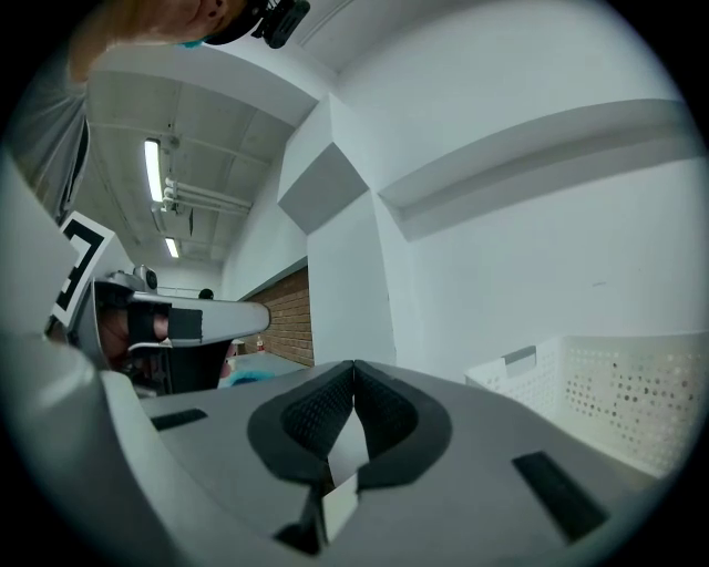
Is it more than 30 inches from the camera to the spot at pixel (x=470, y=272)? Nope.
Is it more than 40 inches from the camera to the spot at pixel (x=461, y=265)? Nope.
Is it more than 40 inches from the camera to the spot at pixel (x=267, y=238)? Yep.
